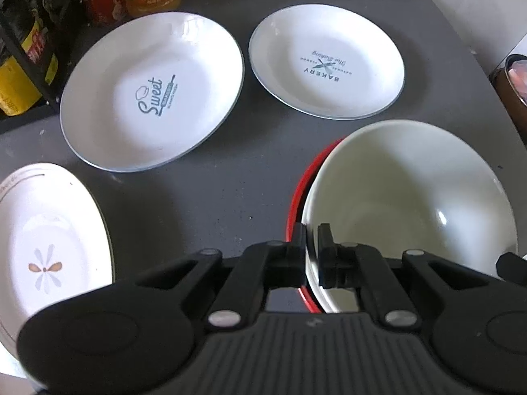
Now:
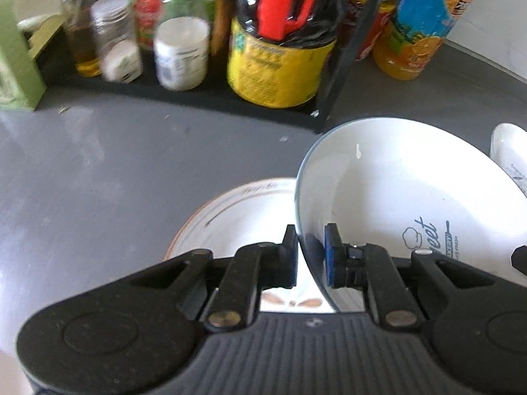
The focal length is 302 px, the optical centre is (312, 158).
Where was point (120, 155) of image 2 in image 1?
out of view
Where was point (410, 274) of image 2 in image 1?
on the gripper
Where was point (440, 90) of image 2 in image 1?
[210, 7]
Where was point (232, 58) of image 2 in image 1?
out of view
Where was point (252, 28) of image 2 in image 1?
out of view
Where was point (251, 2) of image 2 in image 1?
out of view
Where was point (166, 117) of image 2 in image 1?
out of view
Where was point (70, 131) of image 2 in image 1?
out of view
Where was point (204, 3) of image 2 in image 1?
out of view
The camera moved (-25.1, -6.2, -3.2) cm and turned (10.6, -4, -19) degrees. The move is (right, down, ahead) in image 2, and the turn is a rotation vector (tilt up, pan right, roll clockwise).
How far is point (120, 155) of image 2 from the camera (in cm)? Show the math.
In image 1: out of view, so can't triangulate
Depth: about 24.5 cm
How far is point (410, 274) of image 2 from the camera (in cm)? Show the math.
In image 1: it moves with the camera, so can't triangulate
Depth: about 8.9 cm
